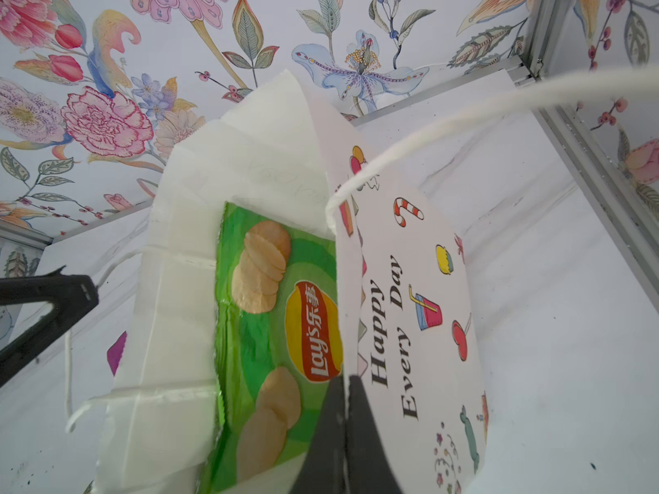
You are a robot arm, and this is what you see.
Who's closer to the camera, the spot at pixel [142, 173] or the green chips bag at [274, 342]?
the green chips bag at [274, 342]
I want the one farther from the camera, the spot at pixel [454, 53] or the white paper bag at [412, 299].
the spot at pixel [454, 53]
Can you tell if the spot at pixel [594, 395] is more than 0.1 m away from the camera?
yes
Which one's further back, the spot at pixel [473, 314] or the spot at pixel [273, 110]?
the spot at pixel [473, 314]
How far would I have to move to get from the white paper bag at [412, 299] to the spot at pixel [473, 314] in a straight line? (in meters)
0.206 m
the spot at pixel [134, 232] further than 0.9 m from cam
no
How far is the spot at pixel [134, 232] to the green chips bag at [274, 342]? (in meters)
0.584 m
